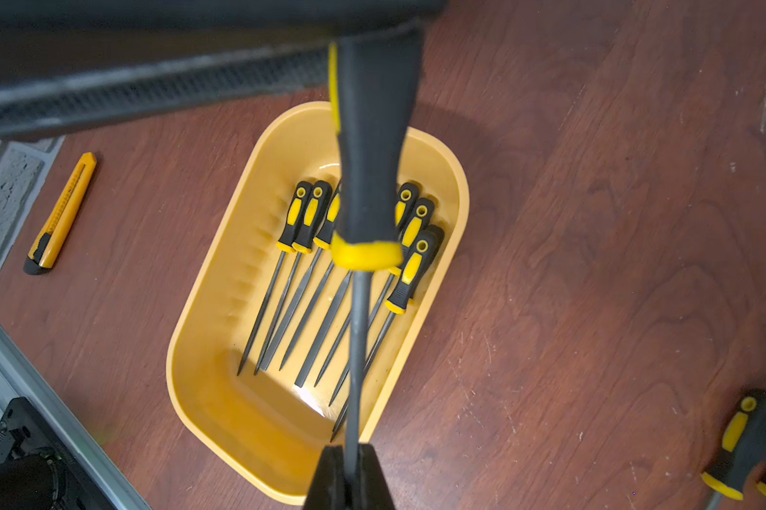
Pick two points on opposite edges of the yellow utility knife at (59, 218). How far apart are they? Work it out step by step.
True size ≈ 15.4 cm
Endpoints: (33, 275), (90, 152)
Size in pixels = √((90 − 33)² + (275 − 152)²) = 136 px
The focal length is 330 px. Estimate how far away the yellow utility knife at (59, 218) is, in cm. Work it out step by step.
Distance from the camera = focal length × true size ÷ size in pixels = 330 × 15.4 ÷ 136 = 37.4 cm
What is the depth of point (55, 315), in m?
0.390
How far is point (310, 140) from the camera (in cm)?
26.8
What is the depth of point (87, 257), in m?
0.386
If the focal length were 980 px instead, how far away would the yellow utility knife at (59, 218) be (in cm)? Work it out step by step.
Distance from the camera = focal length × true size ÷ size in pixels = 980 × 15.4 ÷ 136 = 111.0 cm
